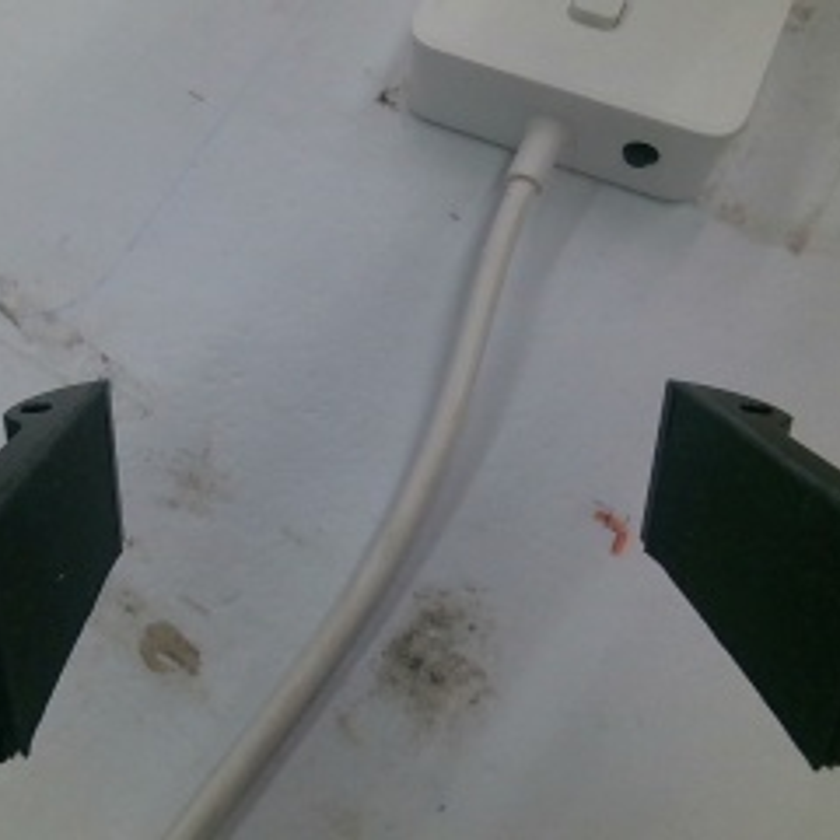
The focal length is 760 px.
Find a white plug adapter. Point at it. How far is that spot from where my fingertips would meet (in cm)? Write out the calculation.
Where the fingertips would meet: at (384, 463), depth: about 11.2 cm
White plug adapter: at (642, 68), depth: about 18.0 cm
Forward = object depth - fingertip depth = 18.0 - 11.2 = 6.8 cm
Right of the fingertips: about 6.8 cm
Down from the fingertips: about -9.0 cm
Total distance = sqrt(forward^2 + right^2 + down^2) = sqrt(6.8^2 + 6.8^2 + (-9.0)^2) = 13.2 cm
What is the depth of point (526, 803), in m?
0.16
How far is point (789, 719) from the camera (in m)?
0.08
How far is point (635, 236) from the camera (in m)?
0.20
